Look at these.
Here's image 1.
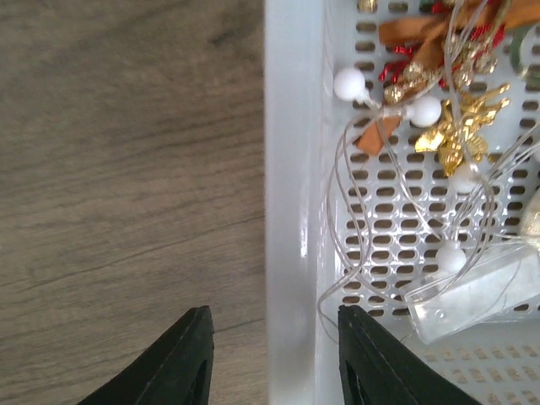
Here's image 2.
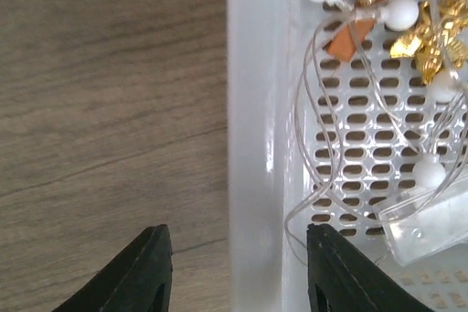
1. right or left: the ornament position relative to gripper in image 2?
right
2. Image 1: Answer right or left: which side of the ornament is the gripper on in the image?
left
